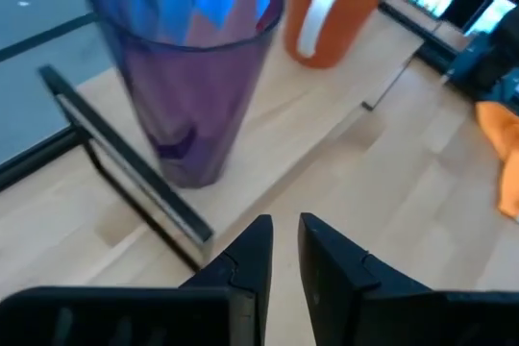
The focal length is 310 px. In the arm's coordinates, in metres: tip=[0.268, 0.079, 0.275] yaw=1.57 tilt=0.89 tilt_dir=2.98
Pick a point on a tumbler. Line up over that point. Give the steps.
Tumbler: pixel (191, 86)
Spot straight below the gripper: (219, 318)
Offset right in the picture ≈ -0.040 m
Offset up in the picture ≈ 0.073 m
Picture right, in the arm's axes = (cos(yaw), sin(yaw)) = (cos(1.57), sin(1.57)) = (0.001, 1.000)
Picture up, in the arm's axes = (-sin(yaw), cos(yaw)) = (-1.000, 0.001)
Move = offset right * picture right + offset up * picture up = -0.040 * (0.001, 1.000) + 0.073 * (-1.000, 0.001) = (-0.073, -0.040) m
New position = tip + move = (0.268, 0.079) + (-0.073, -0.040) = (0.195, 0.039) m
Distance to move = sqrt((-0.073)^2 + (-0.040)^2) = 0.083 m
Lined up before the move (within 0.02 m)? 0.083 >= 0.02, so no
